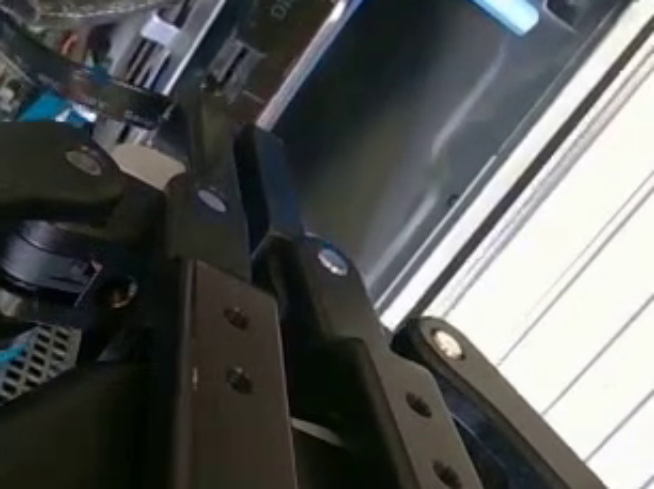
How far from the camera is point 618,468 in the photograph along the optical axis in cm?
46.4

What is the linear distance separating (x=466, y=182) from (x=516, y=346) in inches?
9.05

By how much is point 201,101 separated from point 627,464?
38.0cm

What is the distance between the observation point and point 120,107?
0.16m

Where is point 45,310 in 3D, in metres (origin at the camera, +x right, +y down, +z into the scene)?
(-0.037, 0.009, 0.108)

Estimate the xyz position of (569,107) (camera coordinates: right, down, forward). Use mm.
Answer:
(50, -29, 185)

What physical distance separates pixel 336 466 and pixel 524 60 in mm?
137

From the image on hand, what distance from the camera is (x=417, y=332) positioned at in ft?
0.41

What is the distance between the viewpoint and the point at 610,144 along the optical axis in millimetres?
376

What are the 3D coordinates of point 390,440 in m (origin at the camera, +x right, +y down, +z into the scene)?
(0.006, 0.020, 0.092)

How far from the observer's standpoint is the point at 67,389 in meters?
0.08

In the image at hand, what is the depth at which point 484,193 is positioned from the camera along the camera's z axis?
0.631 ft

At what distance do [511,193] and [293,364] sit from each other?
92 millimetres

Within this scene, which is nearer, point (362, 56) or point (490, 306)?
point (362, 56)

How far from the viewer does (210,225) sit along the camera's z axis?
0.12 meters

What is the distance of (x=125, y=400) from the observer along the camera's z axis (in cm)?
8.7

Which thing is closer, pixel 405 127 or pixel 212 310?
pixel 212 310

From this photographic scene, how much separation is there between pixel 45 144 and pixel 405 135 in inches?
5.79

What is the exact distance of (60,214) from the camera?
10.3 centimetres

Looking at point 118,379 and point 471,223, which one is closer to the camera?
point 118,379

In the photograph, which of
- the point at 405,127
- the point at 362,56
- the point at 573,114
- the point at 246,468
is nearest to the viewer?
the point at 246,468

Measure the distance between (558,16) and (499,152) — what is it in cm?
3.2

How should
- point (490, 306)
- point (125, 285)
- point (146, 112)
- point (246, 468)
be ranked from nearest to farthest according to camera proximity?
point (246, 468) < point (125, 285) < point (146, 112) < point (490, 306)
